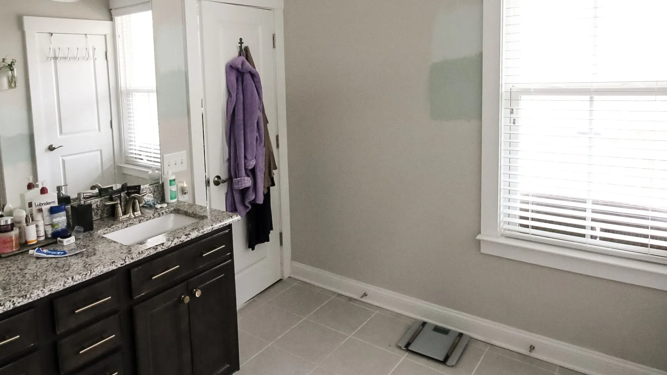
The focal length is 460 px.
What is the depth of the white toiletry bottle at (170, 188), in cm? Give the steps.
Opposite edges: (169, 173), (172, 203)
Real span ≈ 17.2 cm
Span in pixels = √((172 - 169)² + (203 - 173)²) = 30 px
Depth = focal length · real span / span in pixels = 460 · 17.2 / 30 = 263.7 cm
